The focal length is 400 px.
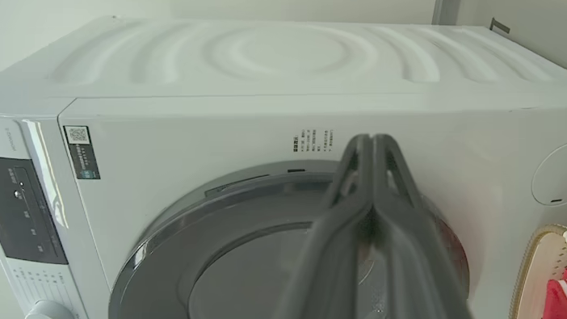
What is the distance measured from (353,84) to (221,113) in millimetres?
125

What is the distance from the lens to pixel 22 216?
39.9 cm

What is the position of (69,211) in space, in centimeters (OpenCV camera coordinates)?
(-18.5, 4.3, 39.3)

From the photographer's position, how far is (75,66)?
421 millimetres

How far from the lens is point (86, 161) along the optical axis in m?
0.366

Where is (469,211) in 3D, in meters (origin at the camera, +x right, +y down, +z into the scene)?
(0.191, 0.055, 0.399)

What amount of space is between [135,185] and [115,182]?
16 millimetres

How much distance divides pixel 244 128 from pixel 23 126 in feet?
0.555

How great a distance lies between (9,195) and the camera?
1.273ft

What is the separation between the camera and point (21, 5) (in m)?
0.725

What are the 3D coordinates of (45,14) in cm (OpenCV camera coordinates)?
(-40.3, -24.8, 72.6)

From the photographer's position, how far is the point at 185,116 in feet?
1.132

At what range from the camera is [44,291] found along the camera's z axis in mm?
453

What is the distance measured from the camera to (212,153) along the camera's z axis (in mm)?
359

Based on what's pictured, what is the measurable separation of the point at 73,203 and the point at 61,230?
0.038 m

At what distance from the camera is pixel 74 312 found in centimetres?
46.8
